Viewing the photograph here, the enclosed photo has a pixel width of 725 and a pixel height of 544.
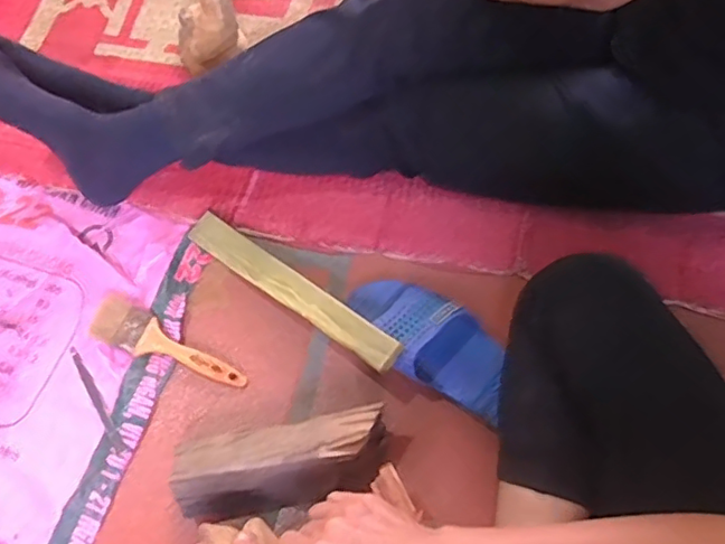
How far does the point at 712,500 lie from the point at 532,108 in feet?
1.27

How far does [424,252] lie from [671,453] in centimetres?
31.9

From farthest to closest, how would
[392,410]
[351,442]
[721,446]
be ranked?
[392,410] → [351,442] → [721,446]

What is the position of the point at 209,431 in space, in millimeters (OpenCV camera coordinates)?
(-154, 161, 644)

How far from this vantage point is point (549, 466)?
531mm

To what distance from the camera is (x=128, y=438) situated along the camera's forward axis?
2.084 ft

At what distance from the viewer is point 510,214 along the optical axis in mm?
724

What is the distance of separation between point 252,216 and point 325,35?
221mm

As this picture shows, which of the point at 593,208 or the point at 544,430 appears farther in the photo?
the point at 593,208

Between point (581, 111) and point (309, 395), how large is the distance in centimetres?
38.9

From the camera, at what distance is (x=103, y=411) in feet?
2.13

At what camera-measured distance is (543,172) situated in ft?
2.20

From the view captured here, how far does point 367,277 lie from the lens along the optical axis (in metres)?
0.71

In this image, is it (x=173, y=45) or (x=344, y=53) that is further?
(x=173, y=45)

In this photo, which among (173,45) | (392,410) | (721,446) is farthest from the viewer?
(173,45)

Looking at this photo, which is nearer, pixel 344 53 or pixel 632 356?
pixel 632 356

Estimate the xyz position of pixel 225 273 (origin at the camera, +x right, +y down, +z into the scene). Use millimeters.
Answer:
(-154, 2, 721)

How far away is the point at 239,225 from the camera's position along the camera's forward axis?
748 mm

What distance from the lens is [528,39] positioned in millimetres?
678

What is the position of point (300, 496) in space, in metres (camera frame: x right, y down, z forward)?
(-0.057, 0.206, 0.589)

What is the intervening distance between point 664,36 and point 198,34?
0.55m

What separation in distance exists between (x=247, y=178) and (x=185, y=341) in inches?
8.52

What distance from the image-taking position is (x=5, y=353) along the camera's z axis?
2.241ft
